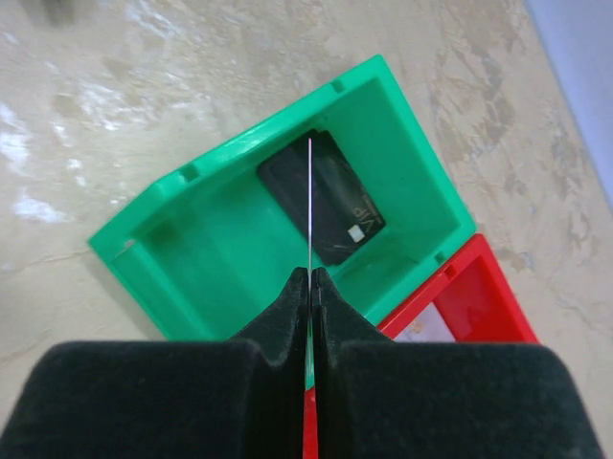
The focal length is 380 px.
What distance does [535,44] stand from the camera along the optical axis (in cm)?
37.3

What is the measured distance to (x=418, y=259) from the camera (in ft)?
0.711

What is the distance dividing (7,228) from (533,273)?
1.346 feet

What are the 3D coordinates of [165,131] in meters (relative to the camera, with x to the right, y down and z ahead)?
(-0.093, -0.065, 0.236)

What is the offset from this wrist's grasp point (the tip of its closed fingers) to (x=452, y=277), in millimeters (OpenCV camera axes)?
(82, 9, 67)

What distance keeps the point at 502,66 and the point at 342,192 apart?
8.64 inches

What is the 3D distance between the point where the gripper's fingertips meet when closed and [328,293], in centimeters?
3.7

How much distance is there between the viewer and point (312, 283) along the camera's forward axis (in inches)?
4.91

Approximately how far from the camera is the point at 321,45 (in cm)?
28.1

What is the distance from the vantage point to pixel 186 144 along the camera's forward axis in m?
0.241

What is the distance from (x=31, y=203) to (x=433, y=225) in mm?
237

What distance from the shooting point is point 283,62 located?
26.9 centimetres

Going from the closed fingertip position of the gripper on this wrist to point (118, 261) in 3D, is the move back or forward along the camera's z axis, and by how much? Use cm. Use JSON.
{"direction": "forward", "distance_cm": 4.1}

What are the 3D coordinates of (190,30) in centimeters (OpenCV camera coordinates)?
(-8.1, -13.5, 24.5)

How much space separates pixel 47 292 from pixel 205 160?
0.127m

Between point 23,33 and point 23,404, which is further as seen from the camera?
point 23,33

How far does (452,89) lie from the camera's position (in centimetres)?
32.8

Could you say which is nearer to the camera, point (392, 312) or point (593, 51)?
point (392, 312)

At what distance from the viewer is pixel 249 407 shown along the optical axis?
0.036m

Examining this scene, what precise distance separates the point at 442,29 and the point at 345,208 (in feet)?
0.634

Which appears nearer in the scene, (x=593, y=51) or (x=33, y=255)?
(x=33, y=255)

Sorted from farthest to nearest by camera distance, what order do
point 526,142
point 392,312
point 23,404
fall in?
point 526,142, point 392,312, point 23,404

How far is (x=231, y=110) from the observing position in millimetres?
253

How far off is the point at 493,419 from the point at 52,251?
24.2cm

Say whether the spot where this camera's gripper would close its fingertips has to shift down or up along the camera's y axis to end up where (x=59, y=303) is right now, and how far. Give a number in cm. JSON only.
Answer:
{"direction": "down", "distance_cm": 2.3}

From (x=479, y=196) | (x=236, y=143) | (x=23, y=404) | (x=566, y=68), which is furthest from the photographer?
(x=566, y=68)

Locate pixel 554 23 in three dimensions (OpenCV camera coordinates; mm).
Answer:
(248, -218, 382)
